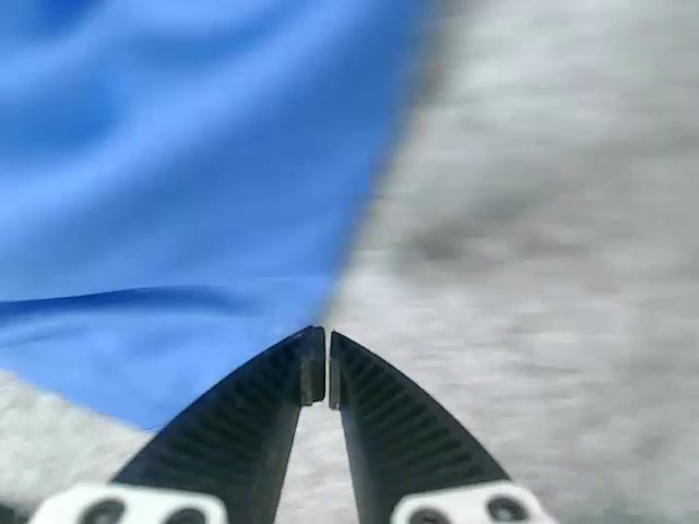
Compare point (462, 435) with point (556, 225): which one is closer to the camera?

point (462, 435)

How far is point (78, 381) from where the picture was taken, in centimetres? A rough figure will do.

19

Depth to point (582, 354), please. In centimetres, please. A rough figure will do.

16

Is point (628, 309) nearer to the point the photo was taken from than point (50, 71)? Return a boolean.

false

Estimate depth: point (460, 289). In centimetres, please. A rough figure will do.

15

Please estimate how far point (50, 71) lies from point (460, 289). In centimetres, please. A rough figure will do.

12

